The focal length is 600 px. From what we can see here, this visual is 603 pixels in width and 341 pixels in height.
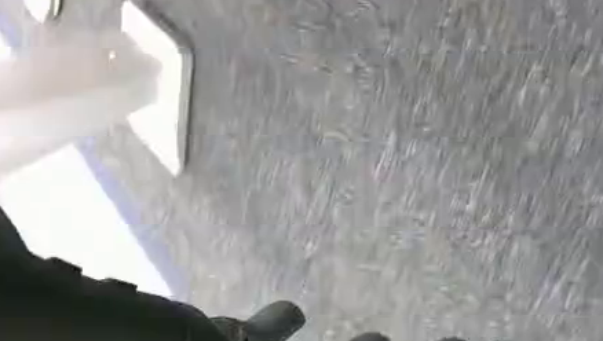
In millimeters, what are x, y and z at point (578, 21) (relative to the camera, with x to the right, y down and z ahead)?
(278, -150, 573)

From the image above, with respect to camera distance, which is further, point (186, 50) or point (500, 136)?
point (186, 50)

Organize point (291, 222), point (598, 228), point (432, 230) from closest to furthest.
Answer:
point (598, 228)
point (432, 230)
point (291, 222)

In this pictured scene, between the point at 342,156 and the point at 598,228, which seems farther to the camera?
the point at 342,156

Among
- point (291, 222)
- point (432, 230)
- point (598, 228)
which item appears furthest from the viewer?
point (291, 222)

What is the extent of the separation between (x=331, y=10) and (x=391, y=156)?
228 mm

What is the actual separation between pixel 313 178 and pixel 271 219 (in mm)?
174

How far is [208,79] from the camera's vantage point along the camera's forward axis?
3.903 ft

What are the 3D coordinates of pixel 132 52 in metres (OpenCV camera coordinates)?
(-0.355, -0.250, 1.329)

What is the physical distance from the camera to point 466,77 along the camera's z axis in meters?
0.700

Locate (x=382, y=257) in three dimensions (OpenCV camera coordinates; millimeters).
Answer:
(125, 134, 904)

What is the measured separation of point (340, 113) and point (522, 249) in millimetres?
343

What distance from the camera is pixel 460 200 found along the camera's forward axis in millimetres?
753

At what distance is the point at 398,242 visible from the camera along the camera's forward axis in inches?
34.07

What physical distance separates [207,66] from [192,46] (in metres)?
0.063

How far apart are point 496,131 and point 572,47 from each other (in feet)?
0.445

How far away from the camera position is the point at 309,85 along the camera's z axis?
94.4cm

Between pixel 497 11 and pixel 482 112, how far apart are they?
0.117 m

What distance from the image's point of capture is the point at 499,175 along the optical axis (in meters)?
0.693

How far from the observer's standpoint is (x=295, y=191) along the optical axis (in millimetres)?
1047

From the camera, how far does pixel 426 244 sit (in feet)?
2.694

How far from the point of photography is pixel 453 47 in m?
0.704

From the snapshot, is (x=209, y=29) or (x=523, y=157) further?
(x=209, y=29)
